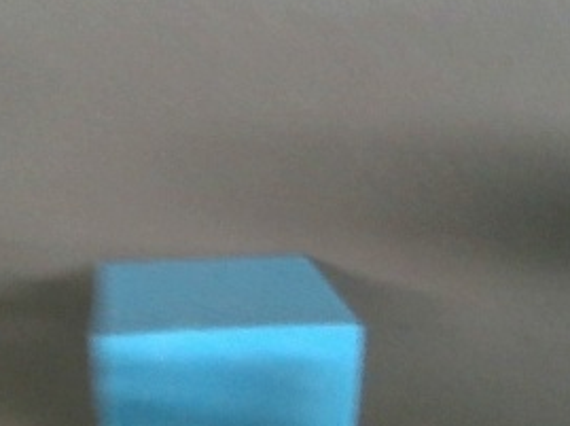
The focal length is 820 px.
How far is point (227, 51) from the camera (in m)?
0.228
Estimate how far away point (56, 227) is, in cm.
22.8
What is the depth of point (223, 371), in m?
0.181
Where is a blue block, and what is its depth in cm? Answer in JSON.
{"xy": [225, 414], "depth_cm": 18.3}
